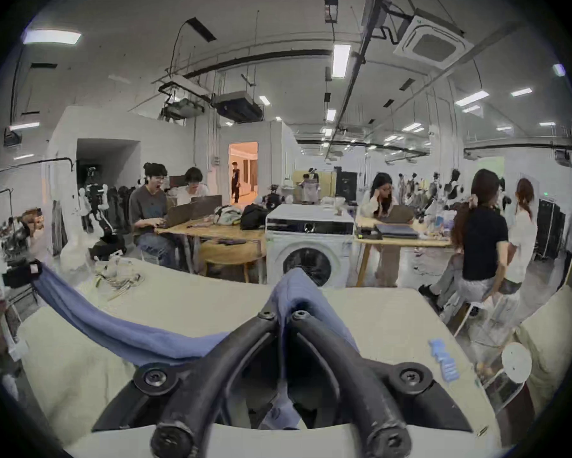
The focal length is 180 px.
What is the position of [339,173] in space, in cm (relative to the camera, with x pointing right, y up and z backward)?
(222.9, 231.5, -713.0)

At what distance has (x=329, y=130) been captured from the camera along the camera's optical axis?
699.7 centimetres

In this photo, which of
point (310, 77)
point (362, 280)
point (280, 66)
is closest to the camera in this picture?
point (362, 280)

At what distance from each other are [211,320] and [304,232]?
2.483ft

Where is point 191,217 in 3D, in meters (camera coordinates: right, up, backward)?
(-0.847, 0.100, -1.479)

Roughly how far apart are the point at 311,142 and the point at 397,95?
460.2cm

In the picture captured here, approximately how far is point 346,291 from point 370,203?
1.12m

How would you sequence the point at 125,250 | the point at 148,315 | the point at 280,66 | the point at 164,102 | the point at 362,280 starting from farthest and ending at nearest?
the point at 280,66 → the point at 164,102 → the point at 125,250 → the point at 362,280 → the point at 148,315

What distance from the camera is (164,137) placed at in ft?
13.61

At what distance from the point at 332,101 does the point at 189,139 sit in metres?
6.23

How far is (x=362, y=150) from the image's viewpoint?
22.787 ft

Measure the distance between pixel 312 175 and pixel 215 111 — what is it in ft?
13.85

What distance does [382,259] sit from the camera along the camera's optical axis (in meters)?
1.65

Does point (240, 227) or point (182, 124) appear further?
point (182, 124)

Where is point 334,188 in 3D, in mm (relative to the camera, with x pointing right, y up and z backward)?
(1961, 1650, -7087)

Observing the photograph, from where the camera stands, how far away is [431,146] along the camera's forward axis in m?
4.30

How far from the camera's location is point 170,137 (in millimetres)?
4347

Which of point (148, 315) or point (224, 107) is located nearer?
point (148, 315)

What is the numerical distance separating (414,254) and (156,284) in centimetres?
333.3

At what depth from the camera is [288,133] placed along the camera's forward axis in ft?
20.47

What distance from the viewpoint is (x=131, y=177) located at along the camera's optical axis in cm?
363.4

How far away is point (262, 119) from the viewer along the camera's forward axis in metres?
5.57

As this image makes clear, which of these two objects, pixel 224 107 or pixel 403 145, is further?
pixel 403 145
